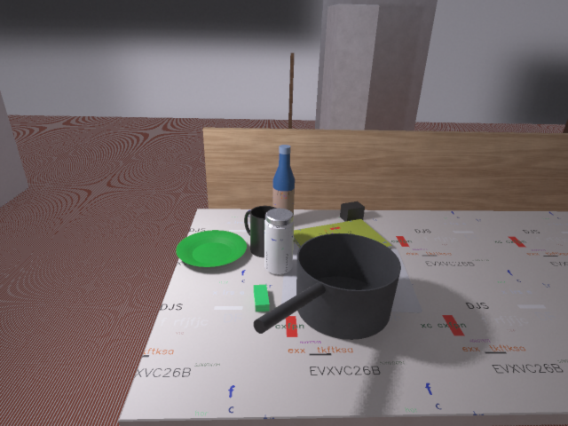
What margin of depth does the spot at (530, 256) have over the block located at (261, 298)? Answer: 201 millimeters
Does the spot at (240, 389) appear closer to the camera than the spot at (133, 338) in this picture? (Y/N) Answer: Y
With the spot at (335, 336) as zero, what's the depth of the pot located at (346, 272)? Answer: 159 millimeters
